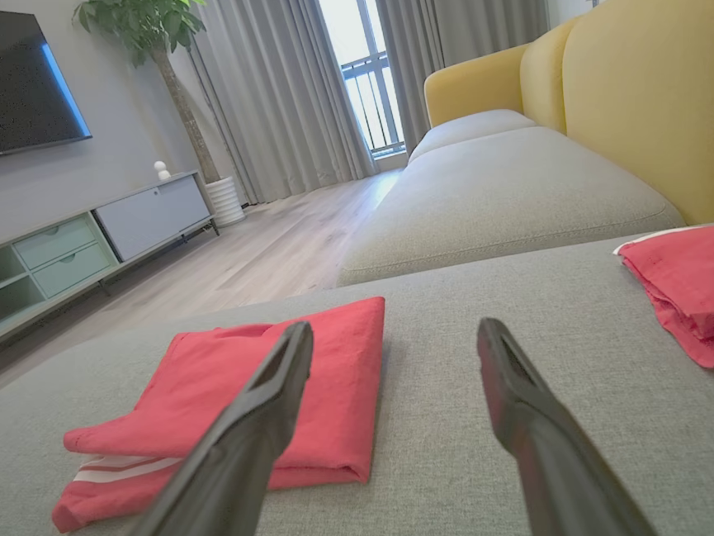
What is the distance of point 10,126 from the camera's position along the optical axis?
2258 mm

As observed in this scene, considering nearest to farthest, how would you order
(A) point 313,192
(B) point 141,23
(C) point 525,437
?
(C) point 525,437 < (B) point 141,23 < (A) point 313,192

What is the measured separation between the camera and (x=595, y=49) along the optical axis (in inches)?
38.49

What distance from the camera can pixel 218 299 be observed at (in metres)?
1.847

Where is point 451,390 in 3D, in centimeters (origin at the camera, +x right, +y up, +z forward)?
(6.1, -8.0, 25.6)

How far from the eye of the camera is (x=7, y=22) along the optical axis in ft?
7.674

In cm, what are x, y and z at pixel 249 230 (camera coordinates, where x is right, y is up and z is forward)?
(-77.4, 26.6, 304.7)

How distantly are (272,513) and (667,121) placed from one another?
2.492 ft

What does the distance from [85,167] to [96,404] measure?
283.5 cm

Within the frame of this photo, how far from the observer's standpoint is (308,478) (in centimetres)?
22.2

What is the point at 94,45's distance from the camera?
293.8 cm

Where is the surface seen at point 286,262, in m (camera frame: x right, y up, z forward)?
(-0.345, 0.027, 2.059)

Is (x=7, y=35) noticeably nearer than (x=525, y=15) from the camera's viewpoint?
Yes

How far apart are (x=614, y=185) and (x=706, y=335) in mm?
488

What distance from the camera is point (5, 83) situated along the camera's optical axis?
2275mm

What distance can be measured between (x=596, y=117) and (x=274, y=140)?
134.19 inches

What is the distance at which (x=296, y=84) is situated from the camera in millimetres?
3778

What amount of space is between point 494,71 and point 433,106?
1.371 ft

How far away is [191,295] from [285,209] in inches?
63.83

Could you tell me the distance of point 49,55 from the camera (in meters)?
2.550

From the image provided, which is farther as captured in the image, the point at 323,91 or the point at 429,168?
the point at 323,91

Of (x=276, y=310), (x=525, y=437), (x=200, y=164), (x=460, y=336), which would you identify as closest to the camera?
(x=525, y=437)

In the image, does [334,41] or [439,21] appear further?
[334,41]
